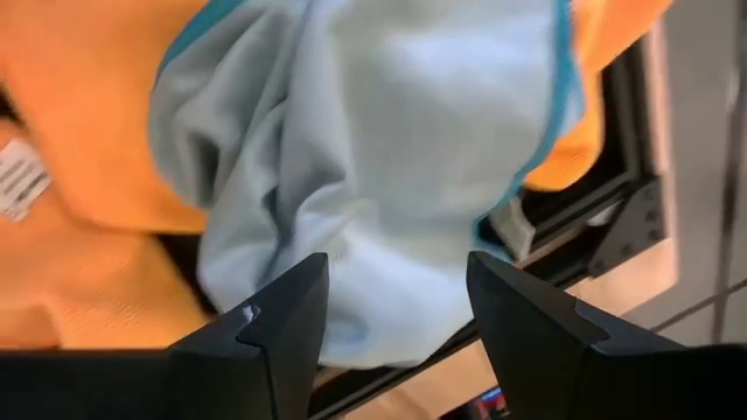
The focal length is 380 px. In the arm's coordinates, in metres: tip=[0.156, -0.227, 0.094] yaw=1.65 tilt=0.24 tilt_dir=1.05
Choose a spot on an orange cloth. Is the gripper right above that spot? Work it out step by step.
Orange cloth: at (611, 21)
Spot straight below the gripper: (381, 213)
Gap right in the image ~ 0.097 m
Gap up in the image ~ 0.063 m
Image right, in the arm's axes = (cos(yaw), sin(yaw)) = (cos(1.65), sin(1.65)) = (-0.079, 0.997)
Image up, in the arm's axes = (-sin(yaw), cos(yaw)) = (-0.997, -0.079)
Move = gap right * image right + gap up * image up = 0.097 * (-0.079, 0.997) + 0.063 * (-0.997, -0.079) = (-0.070, 0.092) m
Goal = tip + move = (0.156, -0.227) + (-0.070, 0.092) = (0.086, -0.135) m
Distance to move = sqrt((-0.070)**2 + 0.092**2) = 0.116 m
Lined up (within 0.02 m)? 0.116 >= 0.02, so no
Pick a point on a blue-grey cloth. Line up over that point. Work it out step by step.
Blue-grey cloth: at (358, 117)
Spot straight below the gripper: (381, 213)
Gap right in the image ~ -0.008 m
Gap up in the image ~ 0.037 m
Image right, in the arm's axes = (cos(yaw), sin(yaw)) = (cos(1.65), sin(1.65)) = (-0.079, 0.997)
Image up, in the arm's axes = (-sin(yaw), cos(yaw)) = (-0.997, -0.079)
Move = gap right * image right + gap up * image up = -0.008 * (-0.079, 0.997) + 0.037 * (-0.997, -0.079) = (-0.036, -0.011) m
Goal = tip + move = (0.156, -0.227) + (-0.036, -0.011) = (0.120, -0.238) m
Distance to move = sqrt((-0.036)**2 + (-0.011)**2) = 0.038 m
Lined up before the move (within 0.02 m)? 0.038 >= 0.02, so no
